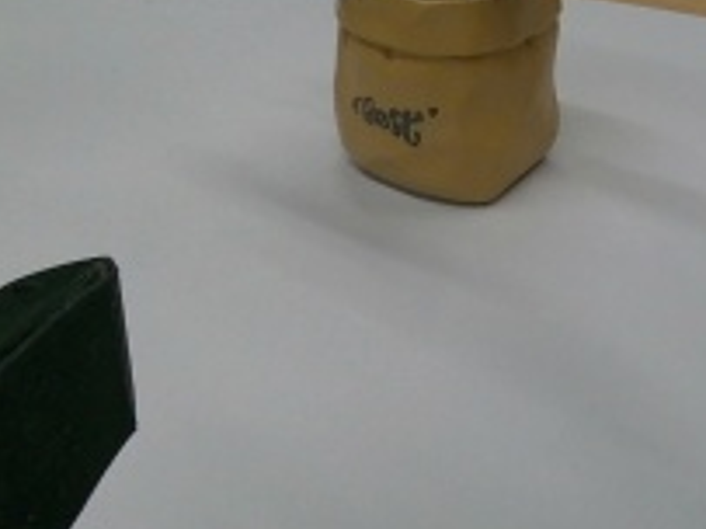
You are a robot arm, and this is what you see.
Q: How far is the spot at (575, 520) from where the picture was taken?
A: 6.6 in
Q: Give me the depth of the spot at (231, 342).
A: 9.1 in
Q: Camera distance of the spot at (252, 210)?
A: 11.4 in
